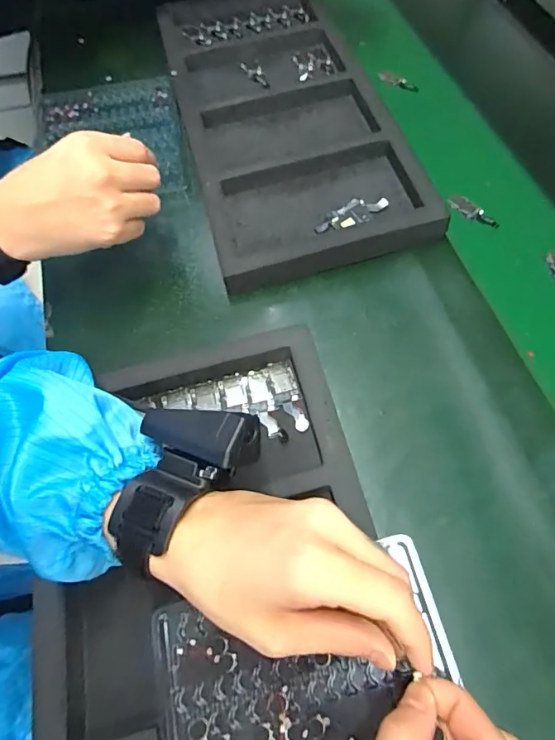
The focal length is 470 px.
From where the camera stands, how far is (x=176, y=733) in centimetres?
28.0

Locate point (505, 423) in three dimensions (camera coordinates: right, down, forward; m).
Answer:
(0.182, 0.042, 0.362)

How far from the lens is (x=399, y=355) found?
40.6 cm

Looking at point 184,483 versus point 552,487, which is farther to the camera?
point 552,487

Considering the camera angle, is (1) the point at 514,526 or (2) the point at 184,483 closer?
(2) the point at 184,483

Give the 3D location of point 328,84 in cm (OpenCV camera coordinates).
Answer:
(6.3, -34.2, 55.3)

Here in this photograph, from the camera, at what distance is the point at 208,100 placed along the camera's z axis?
0.563 metres

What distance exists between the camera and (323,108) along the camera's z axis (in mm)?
556

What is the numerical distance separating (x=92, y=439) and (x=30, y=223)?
198 mm

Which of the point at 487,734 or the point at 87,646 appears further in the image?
the point at 87,646

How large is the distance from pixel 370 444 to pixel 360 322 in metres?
0.114

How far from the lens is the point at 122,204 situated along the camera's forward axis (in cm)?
38.8

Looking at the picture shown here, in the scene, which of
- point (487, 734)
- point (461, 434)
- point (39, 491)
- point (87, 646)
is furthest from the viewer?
point (461, 434)

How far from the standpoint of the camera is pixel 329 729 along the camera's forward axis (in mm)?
265

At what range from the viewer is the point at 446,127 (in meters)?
0.570

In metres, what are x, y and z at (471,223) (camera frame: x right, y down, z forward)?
(0.204, -0.153, 0.475)

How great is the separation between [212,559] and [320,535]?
0.182ft

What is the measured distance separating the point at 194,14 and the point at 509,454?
0.718m

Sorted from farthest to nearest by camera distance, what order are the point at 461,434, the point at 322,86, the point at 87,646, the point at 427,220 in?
the point at 322,86
the point at 427,220
the point at 461,434
the point at 87,646

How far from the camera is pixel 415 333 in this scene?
1.349 feet

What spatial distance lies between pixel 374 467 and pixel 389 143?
34.2cm

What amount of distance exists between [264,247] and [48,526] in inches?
11.52

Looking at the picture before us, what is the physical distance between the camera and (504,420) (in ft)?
1.191
